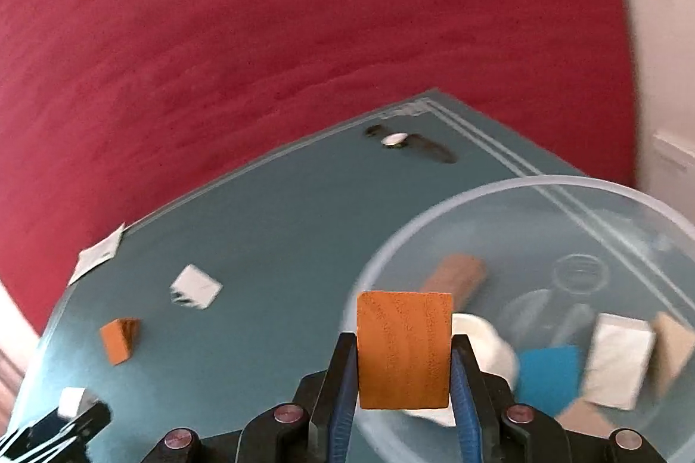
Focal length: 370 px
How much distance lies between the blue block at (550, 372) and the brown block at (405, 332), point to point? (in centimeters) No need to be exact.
9 cm
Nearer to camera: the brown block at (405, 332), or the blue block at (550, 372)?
the brown block
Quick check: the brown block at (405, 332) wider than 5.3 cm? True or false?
false
